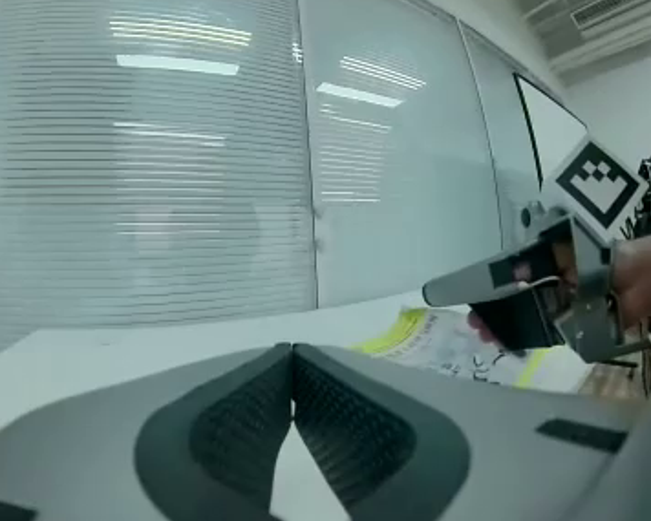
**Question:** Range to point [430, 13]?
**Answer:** About 107.1 centimetres.

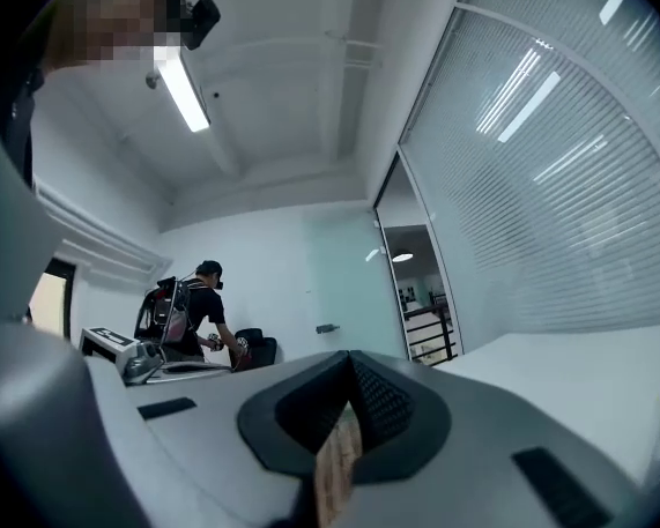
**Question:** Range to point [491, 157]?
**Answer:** About 46.6 centimetres.

